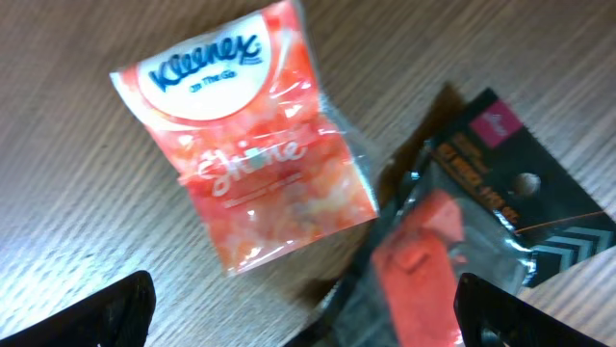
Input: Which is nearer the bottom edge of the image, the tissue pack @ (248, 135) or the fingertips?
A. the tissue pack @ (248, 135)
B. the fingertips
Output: B. the fingertips
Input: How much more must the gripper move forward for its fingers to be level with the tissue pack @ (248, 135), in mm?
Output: 12 millimeters
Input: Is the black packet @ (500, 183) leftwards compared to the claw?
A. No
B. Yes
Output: A. No
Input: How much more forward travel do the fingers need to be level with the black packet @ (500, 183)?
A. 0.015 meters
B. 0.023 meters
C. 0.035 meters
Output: C. 0.035 meters
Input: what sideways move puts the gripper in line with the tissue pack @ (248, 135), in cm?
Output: left by 1.6 centimeters
